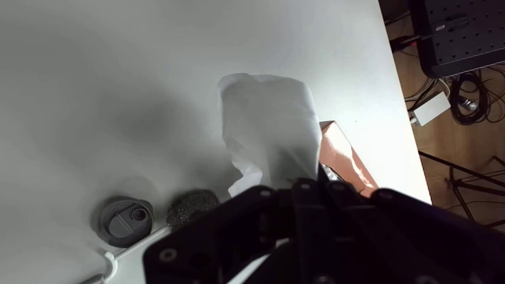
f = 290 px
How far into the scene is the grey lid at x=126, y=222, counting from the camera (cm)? 48.4 centimeters
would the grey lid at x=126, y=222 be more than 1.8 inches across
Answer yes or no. yes
